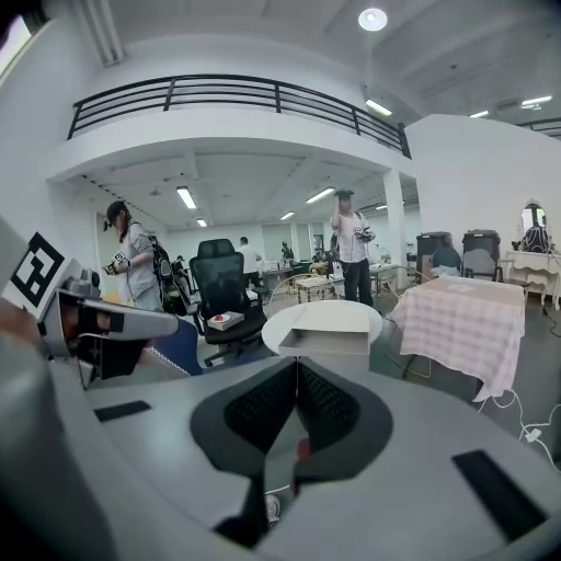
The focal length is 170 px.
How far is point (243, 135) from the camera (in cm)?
149.4
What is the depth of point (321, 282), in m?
2.270
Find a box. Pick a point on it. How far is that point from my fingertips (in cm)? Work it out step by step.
Where the fingertips would meet: pixel (291, 357), depth ≈ 10.7 cm
Box: pixel (335, 338), depth ≈ 49.7 cm
Ahead = object depth − fingertip depth = 49.7 − 10.7 = 39.0 cm
Right of the fingertips ≈ 11.4 cm
Down from the fingertips ≈ 13.1 cm
Straight-line distance = √(ahead² + right² + down²) = √(39.0² + 11.4² + 13.1²) = 42.7 cm
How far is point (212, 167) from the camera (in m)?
2.364
